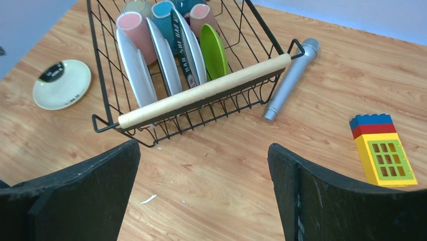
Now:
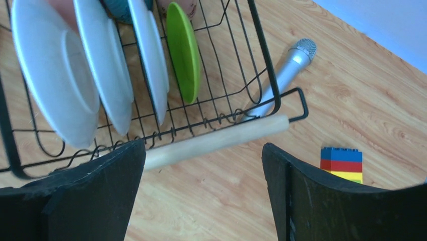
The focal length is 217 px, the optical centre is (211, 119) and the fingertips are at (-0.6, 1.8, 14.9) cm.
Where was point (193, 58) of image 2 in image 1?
[223, 58]
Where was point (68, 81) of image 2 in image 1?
[145, 79]
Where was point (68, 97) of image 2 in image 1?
[145, 90]
